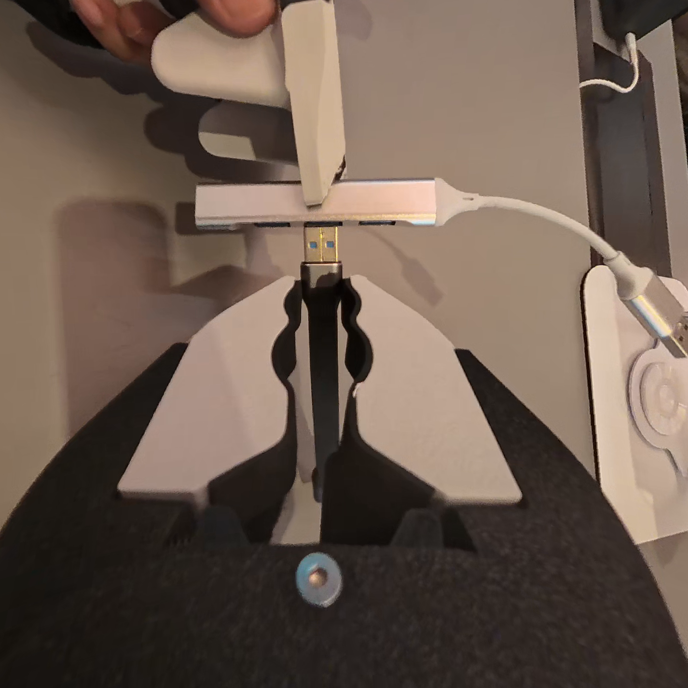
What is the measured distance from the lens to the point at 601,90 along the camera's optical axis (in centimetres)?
37.8

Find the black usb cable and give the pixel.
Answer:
(322, 374)

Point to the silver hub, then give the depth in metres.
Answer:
(380, 200), 0.130 metres

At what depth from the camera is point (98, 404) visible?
17.6 cm

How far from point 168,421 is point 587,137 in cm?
44.0

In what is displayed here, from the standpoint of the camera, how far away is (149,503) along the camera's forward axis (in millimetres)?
62

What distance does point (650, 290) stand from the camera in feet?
0.47

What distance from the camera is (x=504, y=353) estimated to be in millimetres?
295

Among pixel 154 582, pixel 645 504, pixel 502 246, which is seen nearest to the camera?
pixel 154 582

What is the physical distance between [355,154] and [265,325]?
0.19m

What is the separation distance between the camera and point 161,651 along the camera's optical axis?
4.5cm

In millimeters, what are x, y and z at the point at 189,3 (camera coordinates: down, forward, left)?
(-107, 110, 49)

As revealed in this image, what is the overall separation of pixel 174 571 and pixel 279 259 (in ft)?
0.61

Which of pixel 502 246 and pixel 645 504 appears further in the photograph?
pixel 645 504

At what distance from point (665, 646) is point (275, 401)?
6.5 centimetres

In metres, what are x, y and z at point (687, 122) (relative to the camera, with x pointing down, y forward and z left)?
(-1.095, 1.923, -1.676)

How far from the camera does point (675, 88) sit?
1.448 feet

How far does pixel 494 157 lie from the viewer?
0.30 metres
